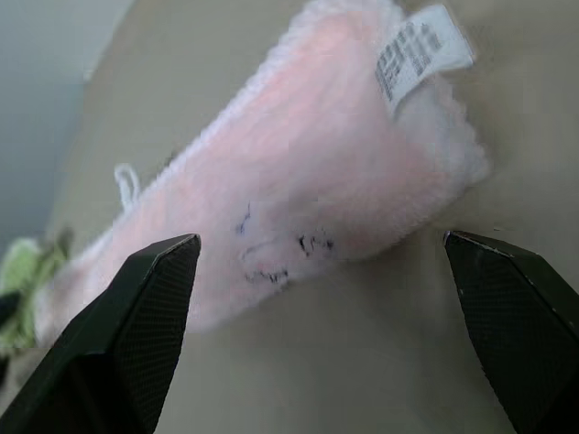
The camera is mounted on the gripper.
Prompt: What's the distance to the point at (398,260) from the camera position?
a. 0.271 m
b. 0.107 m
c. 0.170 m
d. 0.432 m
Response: b

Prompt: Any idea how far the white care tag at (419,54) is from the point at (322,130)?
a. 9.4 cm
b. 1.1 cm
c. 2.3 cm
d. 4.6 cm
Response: d

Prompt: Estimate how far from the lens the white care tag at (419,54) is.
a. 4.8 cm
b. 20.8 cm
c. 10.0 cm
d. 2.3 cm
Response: c

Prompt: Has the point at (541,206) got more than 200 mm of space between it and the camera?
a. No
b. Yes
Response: a

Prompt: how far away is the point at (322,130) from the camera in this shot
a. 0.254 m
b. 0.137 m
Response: b

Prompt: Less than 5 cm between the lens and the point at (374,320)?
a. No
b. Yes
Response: a

